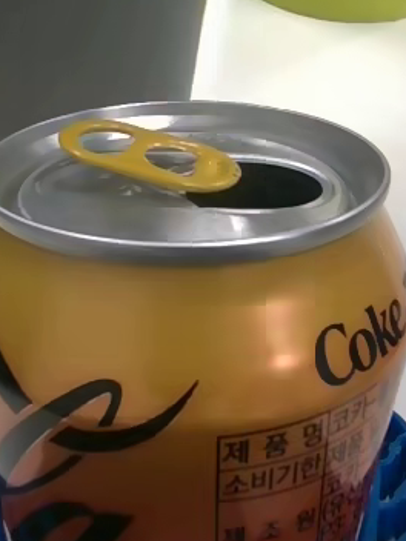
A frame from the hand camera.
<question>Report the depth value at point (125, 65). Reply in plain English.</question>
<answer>The depth is 0.183 meters.</answer>
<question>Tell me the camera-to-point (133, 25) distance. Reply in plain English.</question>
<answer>About 0.174 meters from the camera.</answer>
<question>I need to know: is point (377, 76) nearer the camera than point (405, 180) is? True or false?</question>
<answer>False</answer>
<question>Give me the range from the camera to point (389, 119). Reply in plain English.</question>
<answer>Maybe 0.352 meters.</answer>
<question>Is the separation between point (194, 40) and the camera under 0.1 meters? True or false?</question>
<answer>False</answer>
